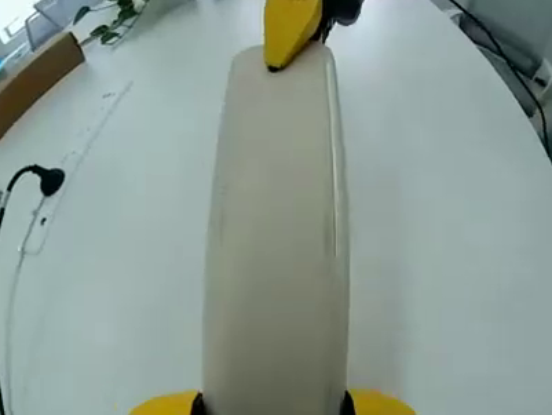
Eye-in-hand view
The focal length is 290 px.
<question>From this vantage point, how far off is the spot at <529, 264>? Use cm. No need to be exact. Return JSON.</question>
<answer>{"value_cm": 17}</answer>
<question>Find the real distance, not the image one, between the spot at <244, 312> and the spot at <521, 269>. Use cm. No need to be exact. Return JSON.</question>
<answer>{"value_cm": 22}</answer>
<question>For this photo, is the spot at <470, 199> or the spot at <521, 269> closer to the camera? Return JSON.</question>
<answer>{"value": "spot at <521, 269>"}</answer>
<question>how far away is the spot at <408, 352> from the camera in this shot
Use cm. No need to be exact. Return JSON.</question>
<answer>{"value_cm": 15}</answer>
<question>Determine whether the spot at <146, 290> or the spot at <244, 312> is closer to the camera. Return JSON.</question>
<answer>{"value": "spot at <244, 312>"}</answer>
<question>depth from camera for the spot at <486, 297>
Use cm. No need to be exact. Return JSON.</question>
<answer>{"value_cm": 16}</answer>
